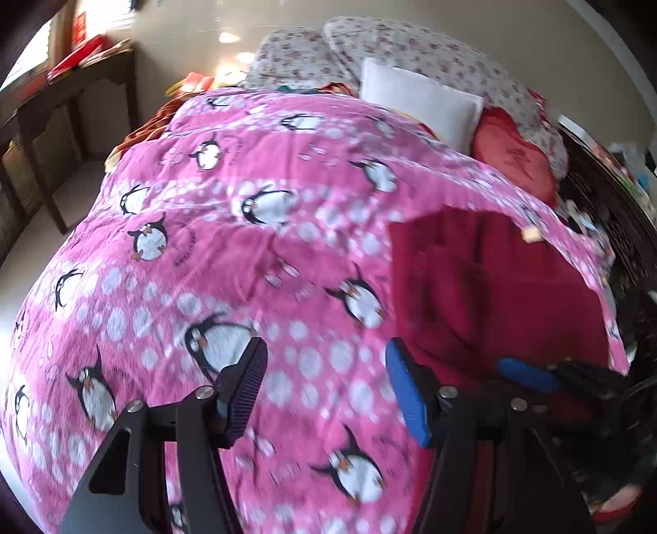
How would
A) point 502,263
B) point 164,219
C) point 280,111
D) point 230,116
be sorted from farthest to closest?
point 230,116
point 280,111
point 502,263
point 164,219

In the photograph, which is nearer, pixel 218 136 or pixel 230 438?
pixel 230 438

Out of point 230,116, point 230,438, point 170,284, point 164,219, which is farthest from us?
point 230,116

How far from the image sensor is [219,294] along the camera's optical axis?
0.582 feet

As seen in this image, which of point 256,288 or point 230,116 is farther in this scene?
point 230,116

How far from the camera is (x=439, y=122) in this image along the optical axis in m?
0.578

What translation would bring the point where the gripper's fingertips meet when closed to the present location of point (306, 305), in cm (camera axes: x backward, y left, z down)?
(-6.7, 1.6, -1.2)

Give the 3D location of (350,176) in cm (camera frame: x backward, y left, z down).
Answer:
(-23.2, -2.4, -9.7)

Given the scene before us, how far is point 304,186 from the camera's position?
0.753 ft

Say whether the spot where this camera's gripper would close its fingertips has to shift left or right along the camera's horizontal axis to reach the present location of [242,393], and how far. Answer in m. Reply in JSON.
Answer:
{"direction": "left", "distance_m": 0.030}

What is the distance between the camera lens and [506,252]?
236 mm

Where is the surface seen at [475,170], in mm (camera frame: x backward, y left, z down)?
(-399, -290, -206)

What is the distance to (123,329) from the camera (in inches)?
5.45

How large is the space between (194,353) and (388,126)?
37.1 centimetres

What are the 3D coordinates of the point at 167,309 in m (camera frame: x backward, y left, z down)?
(-0.158, 0.117, 0.025)

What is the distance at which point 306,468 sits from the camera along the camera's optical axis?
13.2 cm

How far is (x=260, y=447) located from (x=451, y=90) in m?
0.949

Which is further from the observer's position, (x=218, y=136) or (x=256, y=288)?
(x=218, y=136)

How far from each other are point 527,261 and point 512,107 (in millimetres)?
836

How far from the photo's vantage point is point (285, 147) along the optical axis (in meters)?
0.235

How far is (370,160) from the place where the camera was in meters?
0.246

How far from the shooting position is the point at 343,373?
177 millimetres

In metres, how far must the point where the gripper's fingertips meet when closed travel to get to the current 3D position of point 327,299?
0.076

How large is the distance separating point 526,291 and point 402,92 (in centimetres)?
66.1

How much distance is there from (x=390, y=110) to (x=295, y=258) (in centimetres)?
42.8

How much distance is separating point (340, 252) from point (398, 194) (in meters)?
0.086

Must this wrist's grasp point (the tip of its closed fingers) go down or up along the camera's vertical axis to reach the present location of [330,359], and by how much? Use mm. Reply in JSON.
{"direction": "down", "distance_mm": 27}
